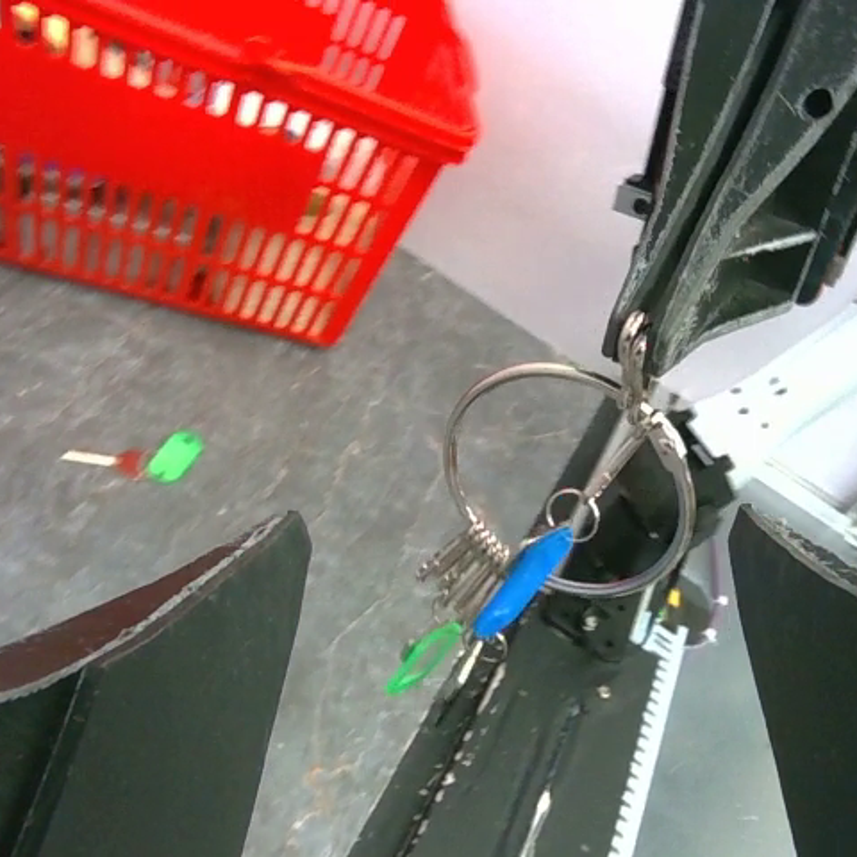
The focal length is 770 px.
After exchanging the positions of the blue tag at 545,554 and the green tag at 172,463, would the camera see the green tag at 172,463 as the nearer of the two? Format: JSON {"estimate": "yes"}
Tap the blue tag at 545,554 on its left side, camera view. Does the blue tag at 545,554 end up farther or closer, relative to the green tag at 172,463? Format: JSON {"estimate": "farther"}
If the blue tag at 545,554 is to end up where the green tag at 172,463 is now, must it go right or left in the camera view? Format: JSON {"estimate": "left"}
